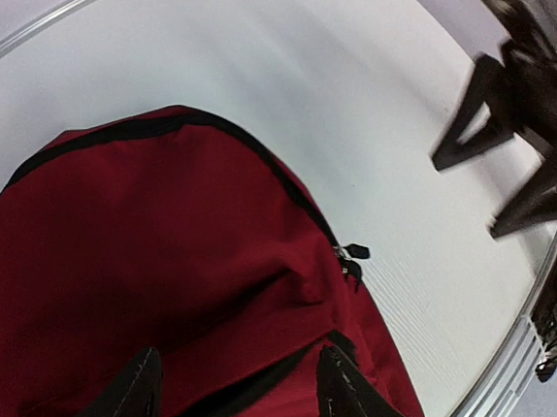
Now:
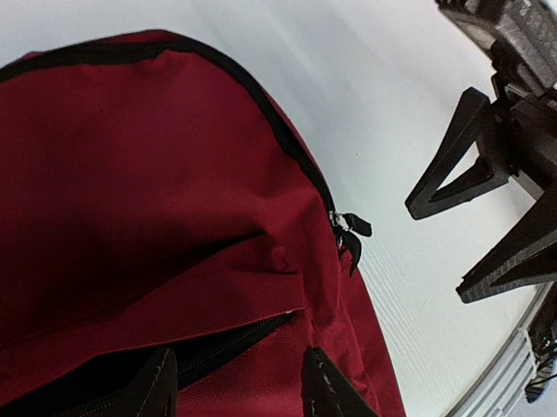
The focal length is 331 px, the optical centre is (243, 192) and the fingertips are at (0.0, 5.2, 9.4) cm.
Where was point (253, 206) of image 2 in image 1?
[278, 250]
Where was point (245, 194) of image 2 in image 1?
[270, 242]
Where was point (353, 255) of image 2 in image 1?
[356, 278]
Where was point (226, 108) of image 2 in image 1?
[243, 172]
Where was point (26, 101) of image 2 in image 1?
[72, 178]
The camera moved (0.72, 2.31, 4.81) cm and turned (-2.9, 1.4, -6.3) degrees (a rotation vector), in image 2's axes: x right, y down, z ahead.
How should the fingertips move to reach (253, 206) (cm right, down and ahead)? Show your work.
Match in image 1: (278, 250)
Lens distortion: small
With the camera's turn undone = (278, 250) rotated by (2.9, -1.4, 6.3) degrees = (264, 236)
Shift in y = 236 - 206 = 30 px
Pixels from centre = 236 - 192 = 44 px
Depth = (focal length * move down - pixels from centre * move ahead) / shift = (331 * 2.31 - 44 * 4.81) / 30 = (764.61 - 211.64) / 30 = 552.97 / 30 = 18.4 cm
Right of the camera = (x - centre x) * depth / focal length = (253 - 243) * 18.4 / 331 = 0.6 cm
Down from the camera = (y - centre y) * depth / focal length = (206 - 192) * 18.4 / 331 = 0.8 cm
Offset = (right, down, depth) - fingertips = (0.6, 0.8, 18.4) - (0.0, 5.2, 9.4) = (0.6, -4.4, 9.0) cm
Between the fingers? no
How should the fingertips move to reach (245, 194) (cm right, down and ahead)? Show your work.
Match in image 1: (270, 242)
Lens distortion: small
With the camera's turn undone = (270, 242) rotated by (2.9, -1.4, 6.3) degrees = (257, 227)
Shift in y = 227 - 194 = 33 px
Pixels from centre = 227 - 192 = 35 px
Depth = (focal length * move down - pixels from centre * move ahead) / shift = (331 * 2.31 - 35 * 4.81) / 33 = (764.61 - 168.35) / 33 = 596.26 / 33 = 18.1 cm
Right of the camera = (x - centre x) * depth / focal length = (245 - 243) * 18.1 / 331 = 0.1 cm
Down from the camera = (y - centre y) * depth / focal length = (194 - 192) * 18.1 / 331 = 0.1 cm
Offset = (right, down, depth) - fingertips = (0.1, 0.1, 18.1) - (0.0, 5.2, 9.4) = (0.1, -5.1, 8.7) cm
Between the fingers? no
